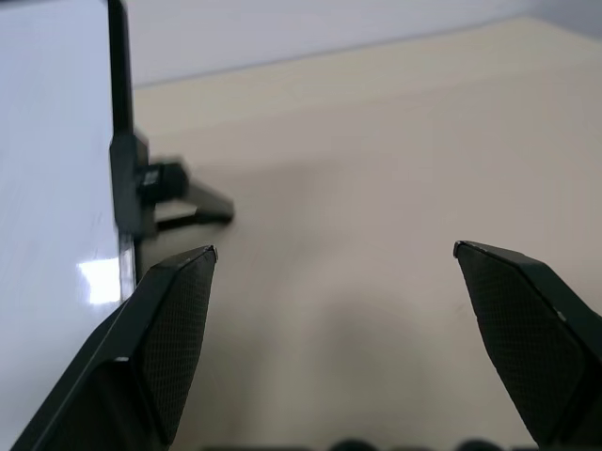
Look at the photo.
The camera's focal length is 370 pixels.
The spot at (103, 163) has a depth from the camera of 147 millimetres.
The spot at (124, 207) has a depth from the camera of 129 millimetres.
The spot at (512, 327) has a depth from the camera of 78 millimetres.
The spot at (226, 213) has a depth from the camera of 222 millimetres.
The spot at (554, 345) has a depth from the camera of 65 millimetres.
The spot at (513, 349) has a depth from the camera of 77 millimetres.
